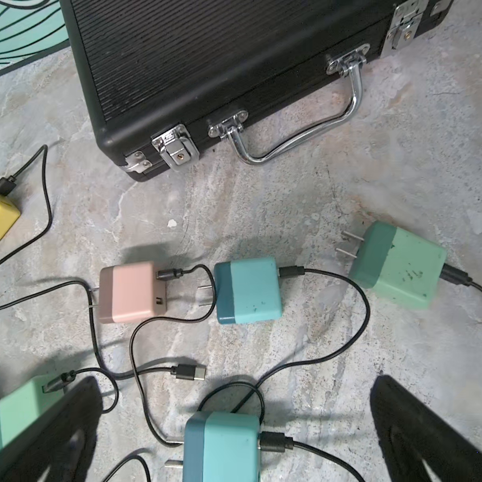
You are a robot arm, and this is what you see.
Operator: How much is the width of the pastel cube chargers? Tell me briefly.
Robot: roughly 4.2 centimetres
